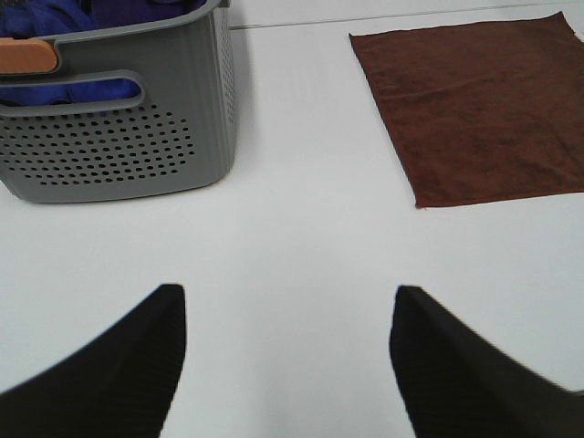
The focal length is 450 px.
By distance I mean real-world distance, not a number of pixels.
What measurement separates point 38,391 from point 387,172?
45.1 cm

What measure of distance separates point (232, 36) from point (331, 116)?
9.01 inches

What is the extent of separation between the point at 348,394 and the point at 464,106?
38.2 cm

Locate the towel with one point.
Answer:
(484, 109)

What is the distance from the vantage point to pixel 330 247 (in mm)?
429

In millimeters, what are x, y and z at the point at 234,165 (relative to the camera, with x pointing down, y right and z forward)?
(-37, -63, 502)

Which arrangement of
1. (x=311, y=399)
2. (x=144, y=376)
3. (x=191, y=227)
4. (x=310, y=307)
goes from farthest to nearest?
(x=191, y=227), (x=310, y=307), (x=311, y=399), (x=144, y=376)

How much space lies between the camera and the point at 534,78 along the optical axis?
0.595m

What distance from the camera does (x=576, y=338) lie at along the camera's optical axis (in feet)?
1.214

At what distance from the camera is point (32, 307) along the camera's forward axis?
39.3cm

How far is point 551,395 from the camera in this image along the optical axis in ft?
0.234

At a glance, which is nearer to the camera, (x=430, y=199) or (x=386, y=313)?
(x=386, y=313)

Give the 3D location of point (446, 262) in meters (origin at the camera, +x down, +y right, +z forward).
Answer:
(0.058, 0.144, 0.418)

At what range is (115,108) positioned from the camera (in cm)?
36.5

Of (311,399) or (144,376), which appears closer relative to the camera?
(144,376)

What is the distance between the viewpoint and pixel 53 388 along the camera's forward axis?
7.1cm

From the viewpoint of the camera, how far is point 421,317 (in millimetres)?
99

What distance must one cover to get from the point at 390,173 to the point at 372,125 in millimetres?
80
